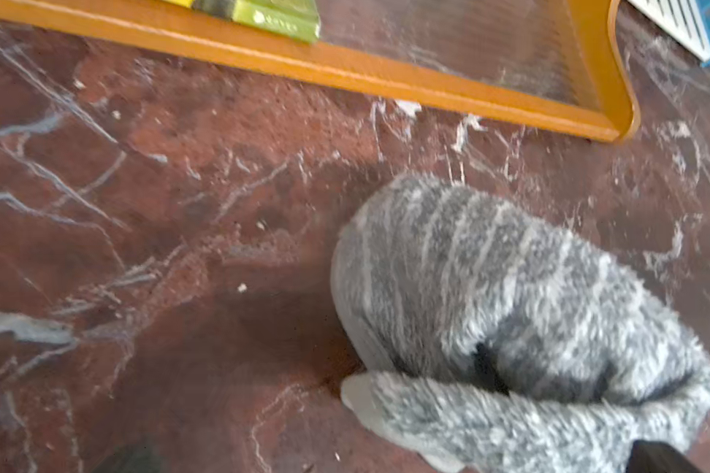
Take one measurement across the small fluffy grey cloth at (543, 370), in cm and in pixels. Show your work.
Physical size ≈ 13.4 cm
Edge pixels: (334, 260), (688, 447)
Size in pixels = sqrt((688 - 334)^2 + (447 - 260)^2) = 400 px
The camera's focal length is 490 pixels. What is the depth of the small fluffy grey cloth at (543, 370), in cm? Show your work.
Depth = focal length * physical size / size in pixels = 490 * 13.4 / 400 = 16.4 cm
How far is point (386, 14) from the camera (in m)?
0.287
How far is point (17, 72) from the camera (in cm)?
16.9
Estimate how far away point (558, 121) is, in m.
0.327
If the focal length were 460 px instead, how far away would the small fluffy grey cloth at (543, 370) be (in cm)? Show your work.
Depth = focal length * physical size / size in pixels = 460 * 13.4 / 400 = 15.4 cm
